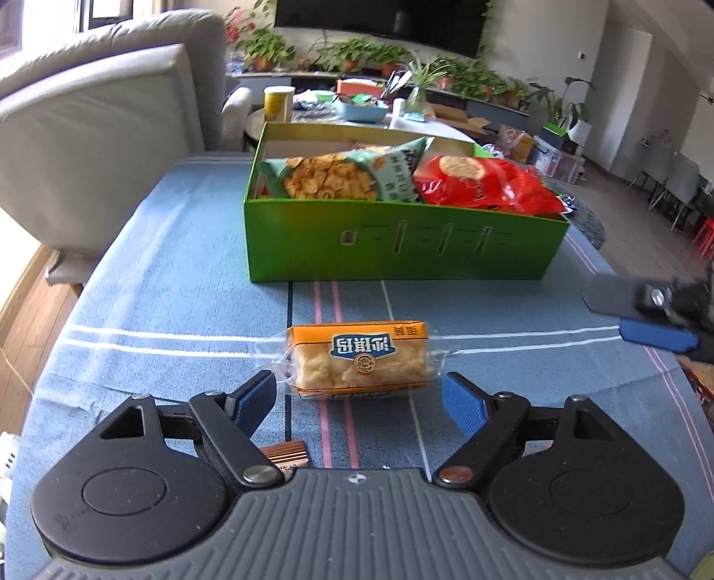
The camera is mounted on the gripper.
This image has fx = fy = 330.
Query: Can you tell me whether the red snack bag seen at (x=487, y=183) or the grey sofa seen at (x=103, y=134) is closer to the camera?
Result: The red snack bag
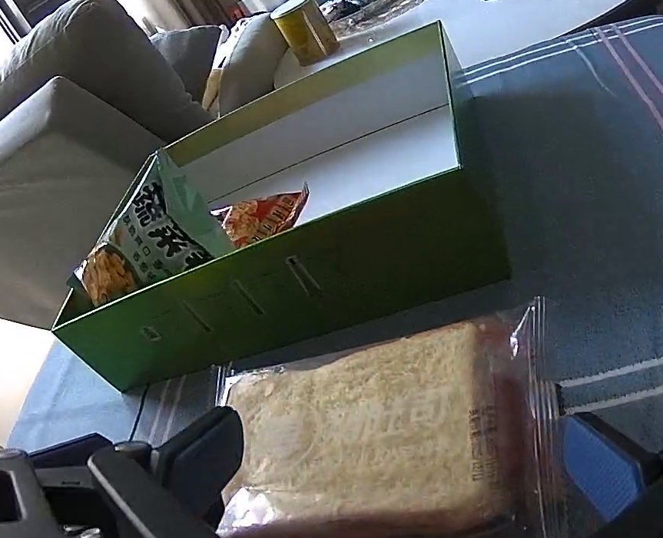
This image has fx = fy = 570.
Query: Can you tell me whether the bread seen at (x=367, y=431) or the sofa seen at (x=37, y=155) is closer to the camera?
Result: The bread
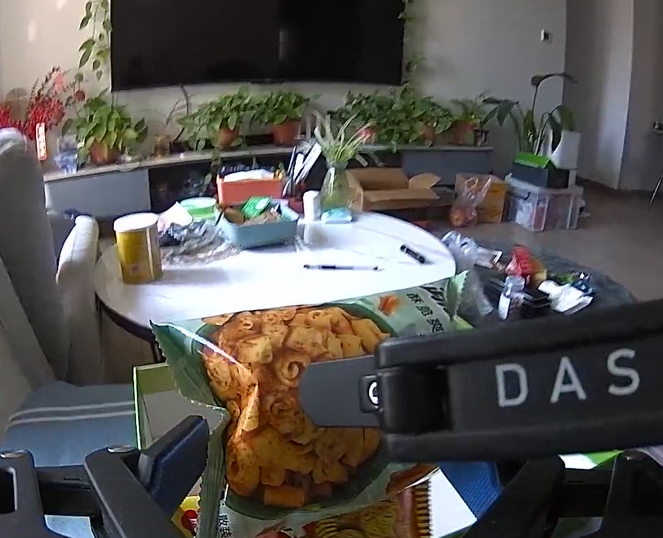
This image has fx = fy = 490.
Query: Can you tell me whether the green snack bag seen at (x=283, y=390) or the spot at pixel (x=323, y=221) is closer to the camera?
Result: The green snack bag seen at (x=283, y=390)
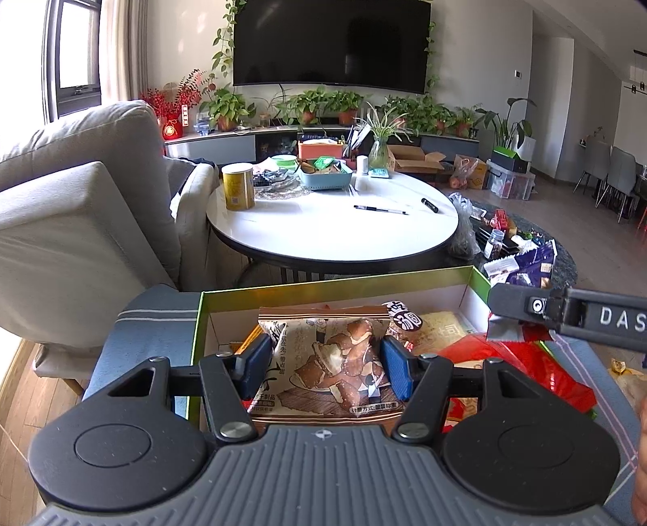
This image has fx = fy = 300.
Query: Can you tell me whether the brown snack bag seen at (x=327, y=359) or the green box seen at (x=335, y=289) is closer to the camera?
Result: The brown snack bag
